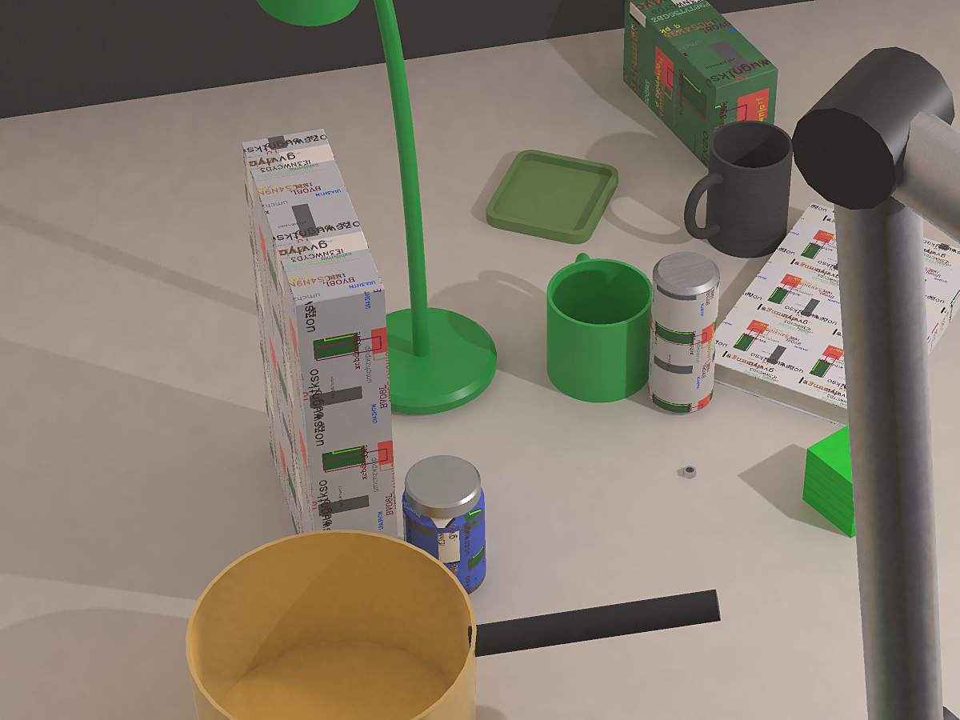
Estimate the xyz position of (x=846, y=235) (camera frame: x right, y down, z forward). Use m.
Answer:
(0.202, -0.069, 1.409)

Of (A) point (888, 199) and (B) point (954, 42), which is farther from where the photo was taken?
(B) point (954, 42)

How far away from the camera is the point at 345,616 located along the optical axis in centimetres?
187.9

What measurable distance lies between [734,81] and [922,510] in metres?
0.822

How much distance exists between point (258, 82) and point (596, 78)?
32.4 centimetres

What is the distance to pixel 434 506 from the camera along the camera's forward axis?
6.107 ft

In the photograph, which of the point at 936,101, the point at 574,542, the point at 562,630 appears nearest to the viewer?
the point at 936,101

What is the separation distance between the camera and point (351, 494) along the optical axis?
1845 millimetres

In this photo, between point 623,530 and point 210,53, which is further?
point 210,53

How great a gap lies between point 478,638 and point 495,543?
232mm

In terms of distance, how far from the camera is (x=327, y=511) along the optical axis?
1849mm

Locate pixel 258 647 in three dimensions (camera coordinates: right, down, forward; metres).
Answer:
(-0.162, 0.211, 1.868)

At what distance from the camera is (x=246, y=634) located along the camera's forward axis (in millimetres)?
1848

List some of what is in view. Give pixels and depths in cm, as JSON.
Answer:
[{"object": "mug", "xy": [597, 348], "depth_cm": 205.5}, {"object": "box", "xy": [695, 70], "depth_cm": 228.8}]

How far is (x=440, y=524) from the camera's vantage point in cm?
187.1

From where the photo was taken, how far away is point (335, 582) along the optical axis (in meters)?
1.856

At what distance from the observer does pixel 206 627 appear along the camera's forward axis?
1.794 metres

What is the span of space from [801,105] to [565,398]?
0.469m
